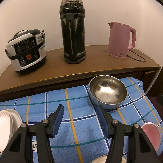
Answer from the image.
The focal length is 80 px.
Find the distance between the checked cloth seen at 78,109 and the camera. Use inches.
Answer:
9.3
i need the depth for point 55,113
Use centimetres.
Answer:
8.9
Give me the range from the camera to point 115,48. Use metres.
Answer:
0.400
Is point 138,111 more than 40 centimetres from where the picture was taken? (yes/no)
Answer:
no
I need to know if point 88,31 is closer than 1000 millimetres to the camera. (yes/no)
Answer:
yes
